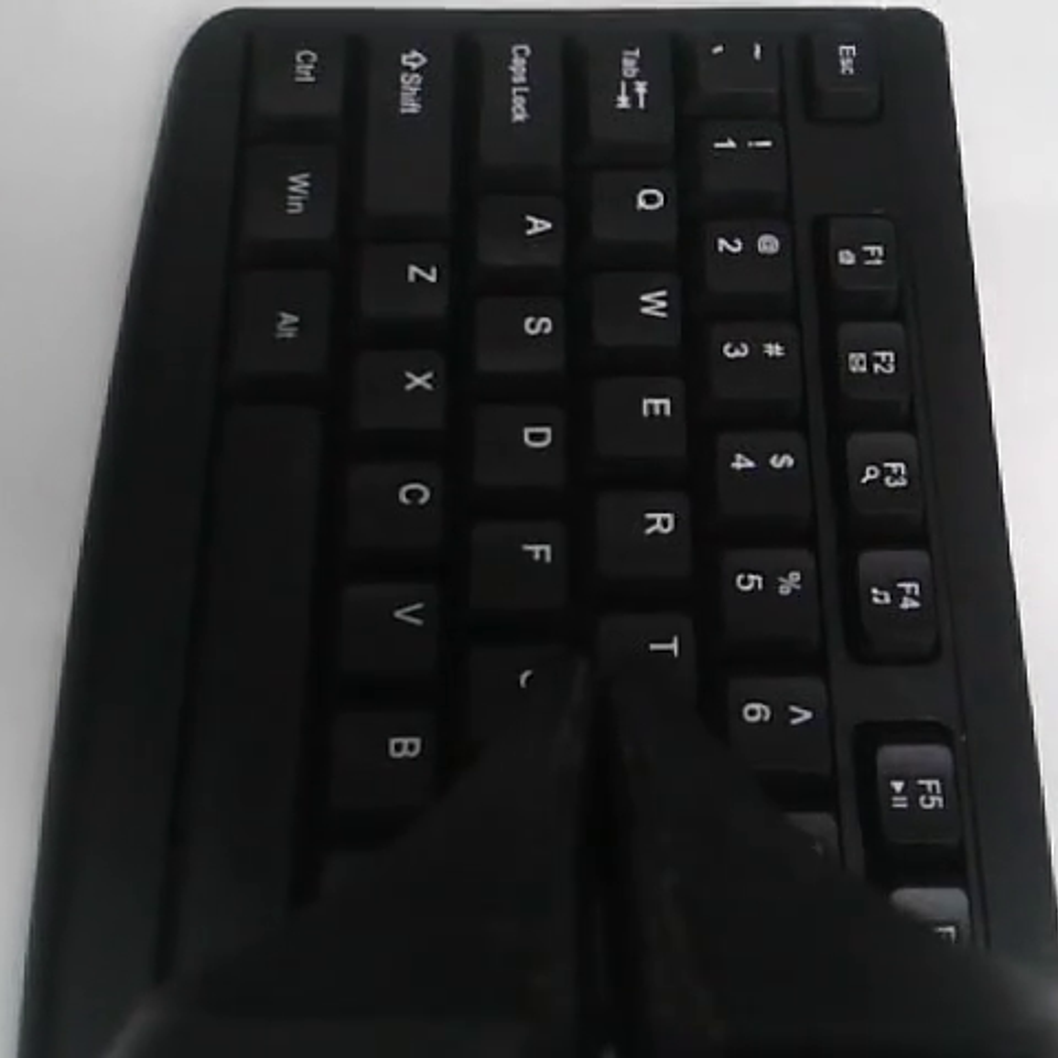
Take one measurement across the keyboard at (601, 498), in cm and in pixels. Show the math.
Actual size ~ 14.4 cm
Edges: (87, 540), (994, 466)
Size in the image = sqrt((994 - 87)**2 + (540 - 466)**2) = 910 px
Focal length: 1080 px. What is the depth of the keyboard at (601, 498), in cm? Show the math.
Distance from the camera = focal length * actual size / size in the image = 1080 * 14.4 / 910 = 17.1 cm
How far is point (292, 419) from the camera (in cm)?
17.1
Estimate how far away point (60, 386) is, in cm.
19.1
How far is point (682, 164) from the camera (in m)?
0.19
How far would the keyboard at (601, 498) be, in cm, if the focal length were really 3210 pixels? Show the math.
Distance from the camera = focal length * actual size / size in the image = 3210 * 14.4 / 910 = 50.8 cm
